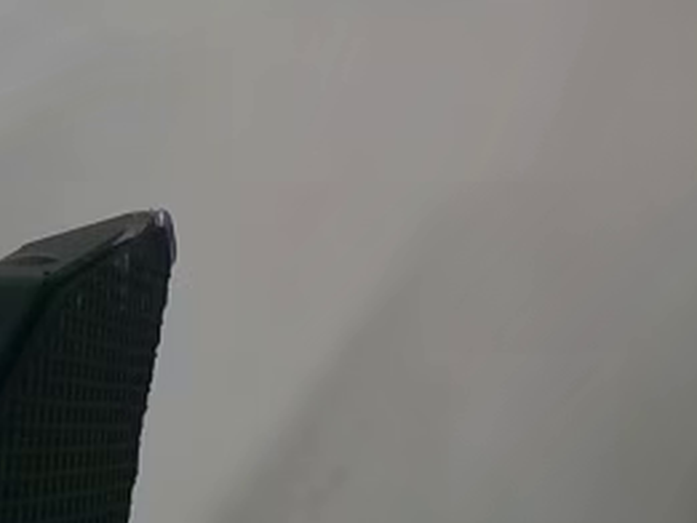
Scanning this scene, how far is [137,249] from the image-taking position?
0.098 metres

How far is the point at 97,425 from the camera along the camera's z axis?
0.280 ft

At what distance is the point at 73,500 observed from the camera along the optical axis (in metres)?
0.080

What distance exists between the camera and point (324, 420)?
19.9 centimetres

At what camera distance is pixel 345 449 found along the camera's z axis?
194mm

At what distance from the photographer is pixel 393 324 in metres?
0.207

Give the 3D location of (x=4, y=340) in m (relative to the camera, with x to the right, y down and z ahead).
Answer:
(-0.023, 0.005, 0.073)

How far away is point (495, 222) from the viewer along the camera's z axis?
0.211 metres

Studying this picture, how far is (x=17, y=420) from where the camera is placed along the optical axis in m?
0.071

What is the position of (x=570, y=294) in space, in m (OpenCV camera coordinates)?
(0.041, 0.006, 0.196)

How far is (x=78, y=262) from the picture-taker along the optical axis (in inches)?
3.37
